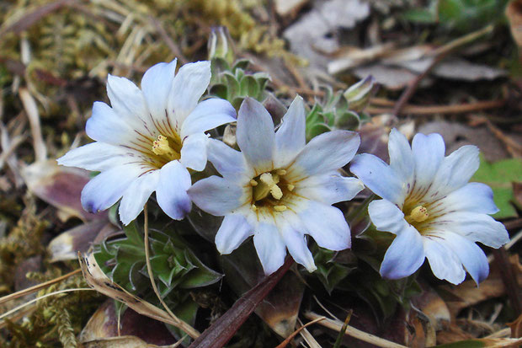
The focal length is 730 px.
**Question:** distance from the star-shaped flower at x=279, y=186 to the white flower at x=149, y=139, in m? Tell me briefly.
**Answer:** About 0.018 m.

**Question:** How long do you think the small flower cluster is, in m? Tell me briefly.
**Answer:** My estimate is 0.053 m.

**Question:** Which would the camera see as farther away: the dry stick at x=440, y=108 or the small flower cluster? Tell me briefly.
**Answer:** It's the dry stick.

